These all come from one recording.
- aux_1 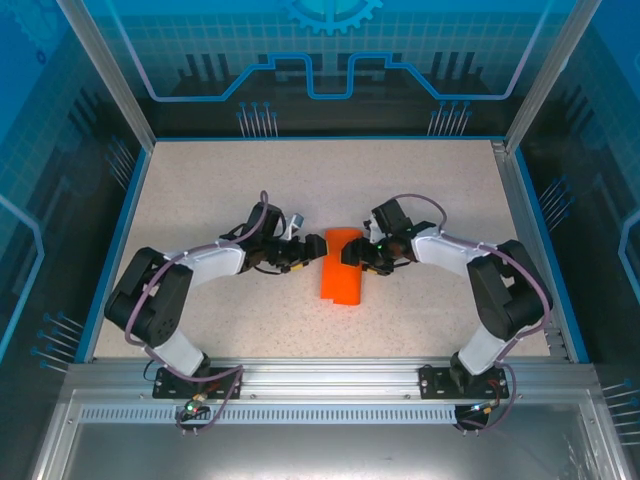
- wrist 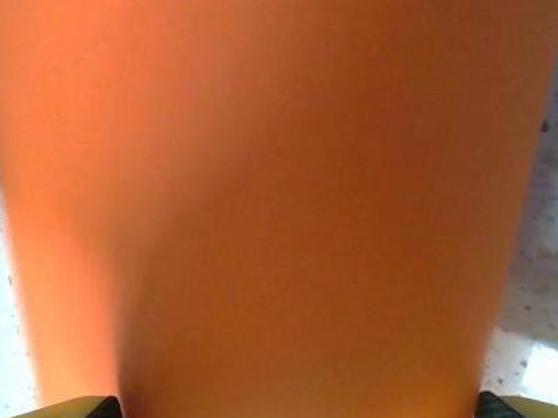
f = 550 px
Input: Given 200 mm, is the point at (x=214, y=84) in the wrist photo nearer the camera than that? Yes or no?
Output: yes
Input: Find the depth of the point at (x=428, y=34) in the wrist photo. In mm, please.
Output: 66 mm
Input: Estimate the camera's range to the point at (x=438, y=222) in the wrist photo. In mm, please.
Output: 76 mm
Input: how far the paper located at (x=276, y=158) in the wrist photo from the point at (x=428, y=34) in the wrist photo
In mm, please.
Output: 24 mm
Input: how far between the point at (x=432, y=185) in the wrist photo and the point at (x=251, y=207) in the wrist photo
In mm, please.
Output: 25 mm
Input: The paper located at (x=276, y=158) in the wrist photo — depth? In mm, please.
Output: 70 mm
